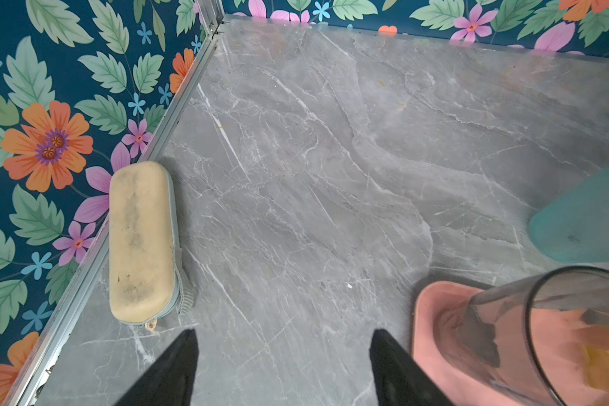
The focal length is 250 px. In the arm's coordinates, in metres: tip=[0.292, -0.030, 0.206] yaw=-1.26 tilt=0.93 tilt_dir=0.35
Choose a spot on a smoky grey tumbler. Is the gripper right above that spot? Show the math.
Smoky grey tumbler: pixel (564, 324)
Where the gripper would land: (294, 340)
Error right in the picture: about 0.200 m
Error up in the picture: about 0.008 m
Picture right, in the arm's axes = (cos(yaw), sin(yaw)) = (cos(-1.26), sin(-1.26)) = (0.306, -0.952)
Picture up, in the arm's axes = (-sin(yaw), cos(yaw)) = (0.952, 0.306)
Move = error right * picture right + error up * picture up = 0.200 * (0.306, -0.952) + 0.008 * (0.952, 0.306) = (0.069, -0.188) m
New position = tip + move = (0.292, -0.030) + (0.069, -0.188) = (0.361, -0.218) m
Length of the move = sqrt(0.069^2 + (-0.188)^2) = 0.200 m
Lined up (within 0.02 m)? 0.200 >= 0.02, so no
